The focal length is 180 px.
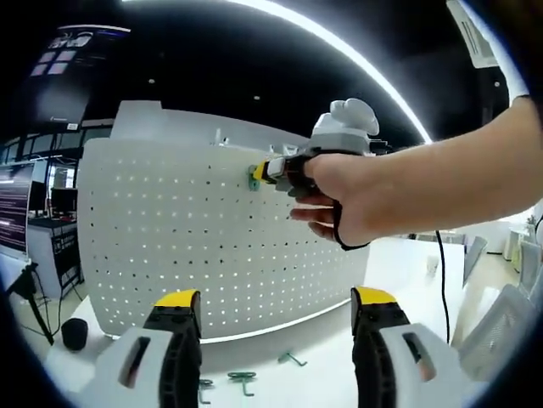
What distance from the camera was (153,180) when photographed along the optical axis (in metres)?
0.227

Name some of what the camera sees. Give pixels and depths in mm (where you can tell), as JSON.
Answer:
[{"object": "small green hook", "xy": [253, 181]}, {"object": "white table", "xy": [322, 374]}, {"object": "white perforated mounting plate", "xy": [187, 246], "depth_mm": 255}]

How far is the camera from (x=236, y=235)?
11.64 inches

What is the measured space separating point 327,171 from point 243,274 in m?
0.237

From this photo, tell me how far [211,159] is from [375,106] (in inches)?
125.44

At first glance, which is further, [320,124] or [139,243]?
[139,243]

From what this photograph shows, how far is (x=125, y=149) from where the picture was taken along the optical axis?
198 millimetres

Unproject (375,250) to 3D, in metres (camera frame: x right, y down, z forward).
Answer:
(0.754, 0.319, 1.158)

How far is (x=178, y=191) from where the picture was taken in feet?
0.813

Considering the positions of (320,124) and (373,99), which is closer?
(320,124)

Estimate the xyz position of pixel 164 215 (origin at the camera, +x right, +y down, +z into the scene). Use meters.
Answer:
(-0.168, 0.012, 0.238)

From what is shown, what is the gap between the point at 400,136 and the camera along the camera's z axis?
3.085 metres

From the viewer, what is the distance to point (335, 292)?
1.409 ft

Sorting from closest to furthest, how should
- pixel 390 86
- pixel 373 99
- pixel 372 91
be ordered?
pixel 390 86 < pixel 372 91 < pixel 373 99

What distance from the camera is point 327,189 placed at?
0.503 ft

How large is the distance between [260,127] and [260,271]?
3.108 metres

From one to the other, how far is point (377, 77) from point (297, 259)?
2.259m

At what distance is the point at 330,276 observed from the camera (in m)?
0.413
